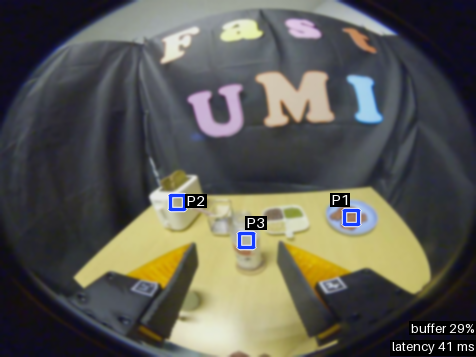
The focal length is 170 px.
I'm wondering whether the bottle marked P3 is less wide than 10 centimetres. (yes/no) yes
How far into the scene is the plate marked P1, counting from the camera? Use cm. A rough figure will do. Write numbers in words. forty-six centimetres
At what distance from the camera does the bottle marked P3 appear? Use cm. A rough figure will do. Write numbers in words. thirty-one centimetres
